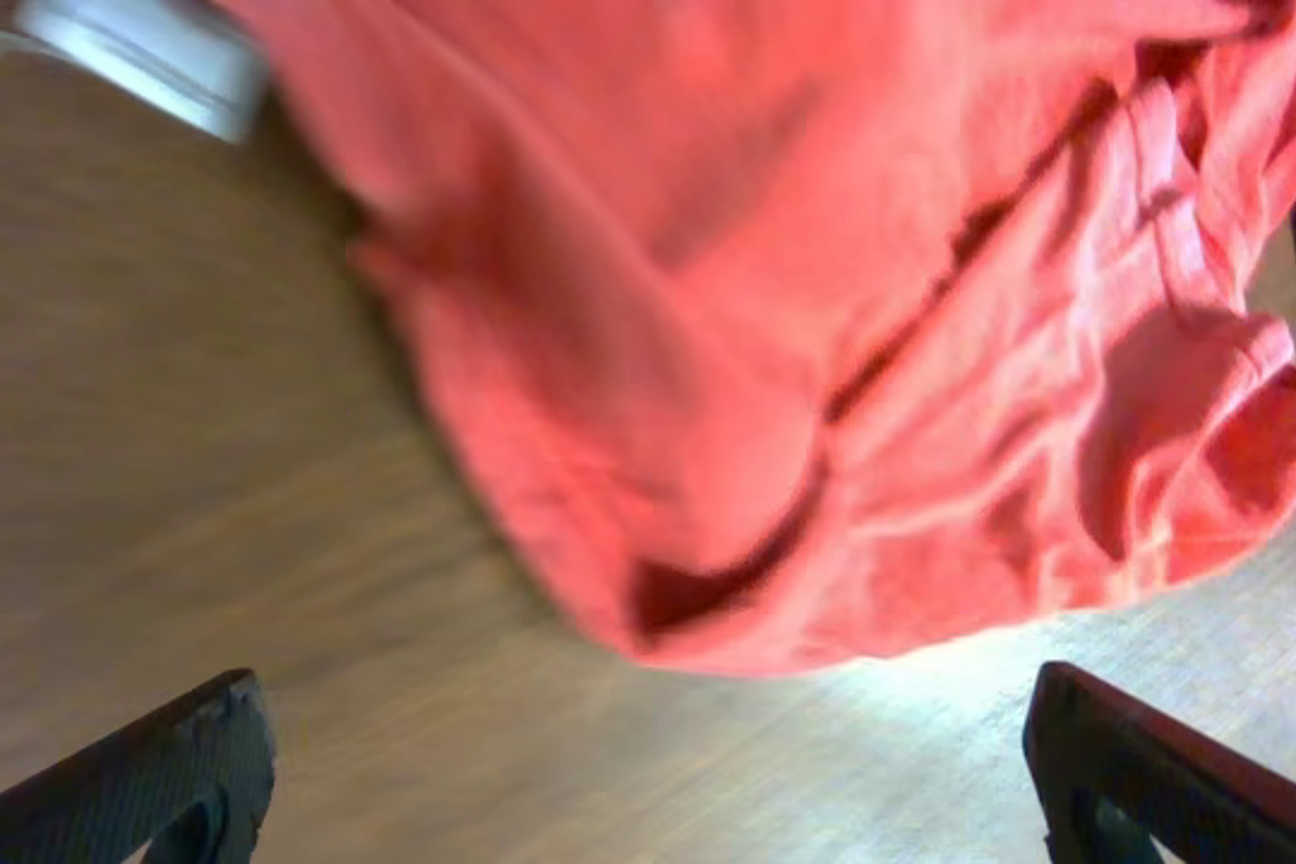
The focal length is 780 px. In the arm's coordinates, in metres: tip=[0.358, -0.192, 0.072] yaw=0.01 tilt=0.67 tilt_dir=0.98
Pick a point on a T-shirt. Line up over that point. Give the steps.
T-shirt: at (805, 253)
Going straight down, the gripper lands at: (492, 612)
Error right in the image: about 0.080 m
Error up in the image: about 0.091 m
Image right, in the arm's axes = (cos(yaw), sin(yaw)) = (cos(0.01), sin(0.01)) = (1.000, 0.010)
Image up, in the arm's axes = (-sin(yaw), cos(yaw)) = (-0.010, 1.000)
Move = error right * image right + error up * image up = 0.080 * (1.000, 0.010) + 0.091 * (-0.010, 1.000) = (0.079, 0.092) m
Goal = tip + move = (0.358, -0.192) + (0.079, 0.092) = (0.437, -0.100) m
Length of the move = sqrt(0.079^2 + 0.092^2) = 0.121 m
Lined up before moving (within 0.02 m)? 0.121 >= 0.02, so no
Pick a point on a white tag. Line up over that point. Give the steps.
White tag: at (159, 46)
Going straight down, the gripper lands at: (492, 612)
Error right in the image: about -0.070 m
Error up in the image: about 0.112 m
Image right, in the arm's axes = (cos(yaw), sin(yaw)) = (cos(0.01), sin(0.01)) = (1.000, 0.010)
Image up, in the arm's axes = (-sin(yaw), cos(yaw)) = (-0.010, 1.000)
Move = error right * image right + error up * image up = -0.070 * (1.000, 0.010) + 0.112 * (-0.010, 1.000) = (-0.071, 0.111) m
Goal = tip + move = (0.358, -0.192) + (-0.071, 0.111) = (0.287, -0.081) m
Length of the move = sqrt((-0.071)^2 + 0.111^2) = 0.132 m
Lined up before moving (within 0.02 m)? 0.132 >= 0.02, so no
